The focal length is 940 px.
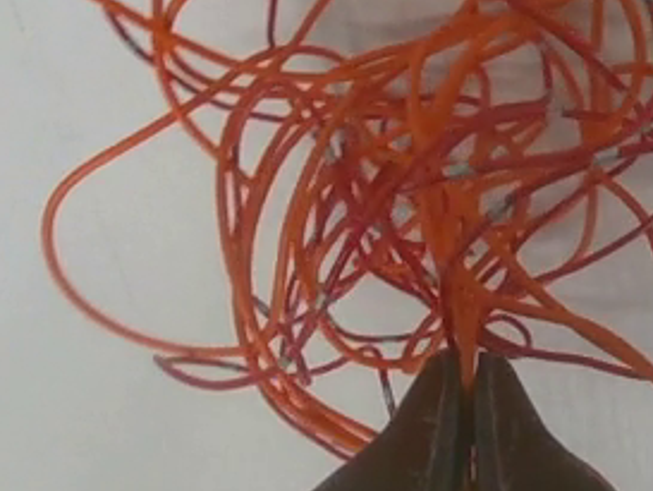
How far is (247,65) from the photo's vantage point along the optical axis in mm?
210

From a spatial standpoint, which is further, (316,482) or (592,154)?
(316,482)

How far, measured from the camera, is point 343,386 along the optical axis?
24.5 cm

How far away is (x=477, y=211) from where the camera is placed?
16.4cm

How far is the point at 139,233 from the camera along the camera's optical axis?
26.3 cm

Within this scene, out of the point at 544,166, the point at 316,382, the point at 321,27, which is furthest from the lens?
the point at 316,382

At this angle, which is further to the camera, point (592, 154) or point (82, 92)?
point (82, 92)

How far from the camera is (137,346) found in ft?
0.939

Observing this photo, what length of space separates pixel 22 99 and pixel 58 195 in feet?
0.090

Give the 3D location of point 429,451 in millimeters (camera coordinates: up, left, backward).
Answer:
(-22, -11, -99)

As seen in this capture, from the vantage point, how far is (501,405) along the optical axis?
0.374 ft

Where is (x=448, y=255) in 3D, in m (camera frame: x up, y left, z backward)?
(-0.001, -0.021, -0.158)

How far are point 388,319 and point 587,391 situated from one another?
50 mm

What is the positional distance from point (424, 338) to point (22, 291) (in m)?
0.142

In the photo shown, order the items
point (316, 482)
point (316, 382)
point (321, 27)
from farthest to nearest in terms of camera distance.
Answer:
point (316, 482)
point (316, 382)
point (321, 27)

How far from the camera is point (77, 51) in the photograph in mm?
243

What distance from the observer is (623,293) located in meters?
0.195

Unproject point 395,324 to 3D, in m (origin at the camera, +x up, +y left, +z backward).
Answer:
(-0.018, -0.017, -0.222)

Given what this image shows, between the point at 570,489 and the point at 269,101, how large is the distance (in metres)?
0.138

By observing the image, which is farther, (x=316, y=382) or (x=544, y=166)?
(x=316, y=382)

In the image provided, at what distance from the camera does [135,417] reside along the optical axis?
0.304 metres

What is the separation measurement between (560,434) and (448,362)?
10.1cm

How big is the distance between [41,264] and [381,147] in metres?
0.159
